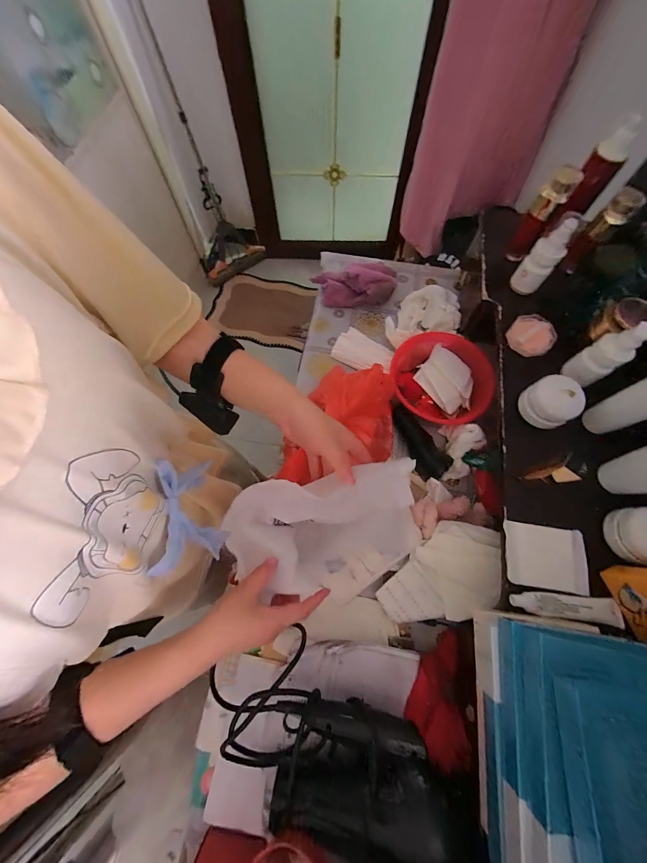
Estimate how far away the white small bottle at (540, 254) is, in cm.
43.7
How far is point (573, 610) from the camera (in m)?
0.328
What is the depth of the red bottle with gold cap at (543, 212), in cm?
44.8
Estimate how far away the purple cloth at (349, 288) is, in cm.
61.4
